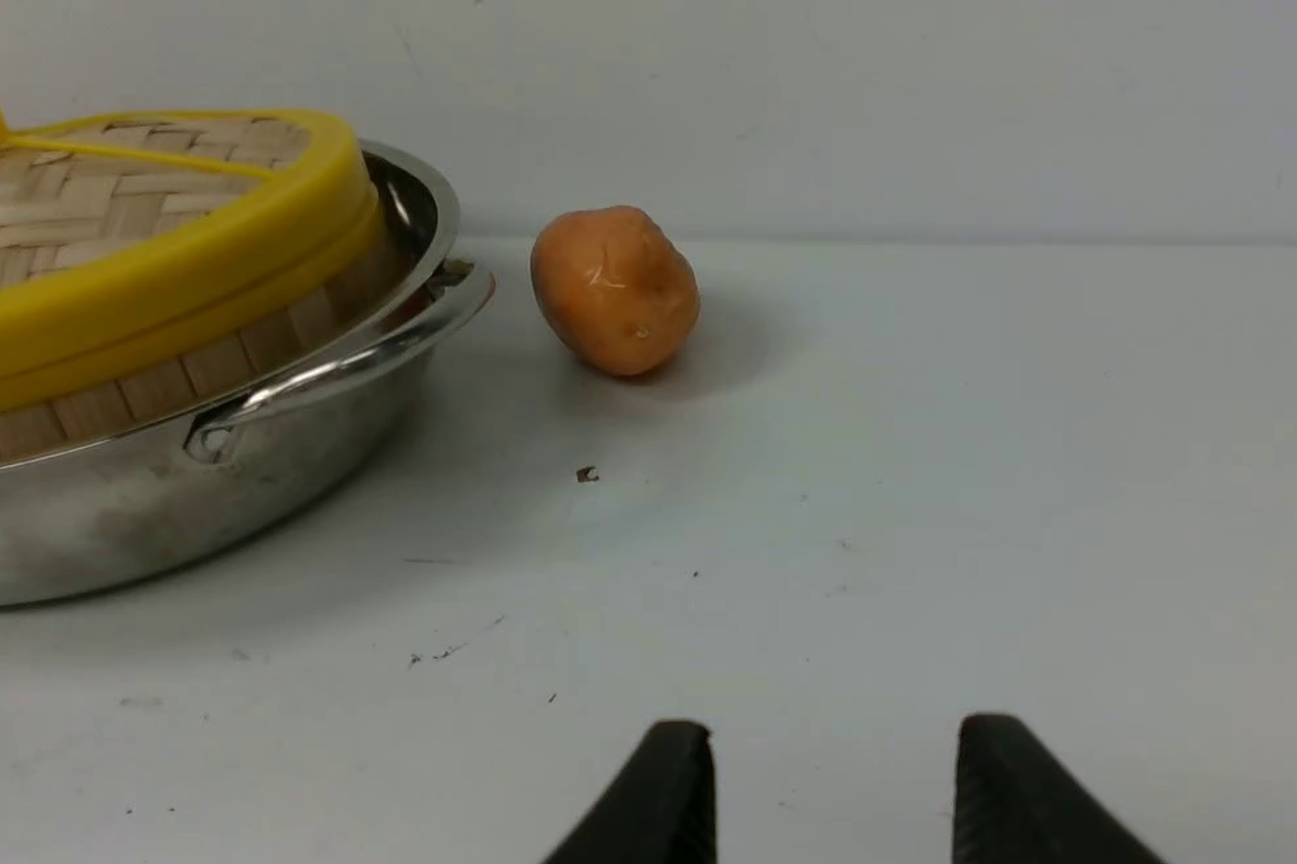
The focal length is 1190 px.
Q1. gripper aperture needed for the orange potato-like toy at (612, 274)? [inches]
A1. I'd put it at 2.8in.

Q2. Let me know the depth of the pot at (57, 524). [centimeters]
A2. About 34.5cm.

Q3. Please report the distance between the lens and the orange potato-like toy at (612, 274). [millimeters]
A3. That's 444mm.

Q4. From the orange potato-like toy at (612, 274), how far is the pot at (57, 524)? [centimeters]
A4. It comes to 19.7cm.

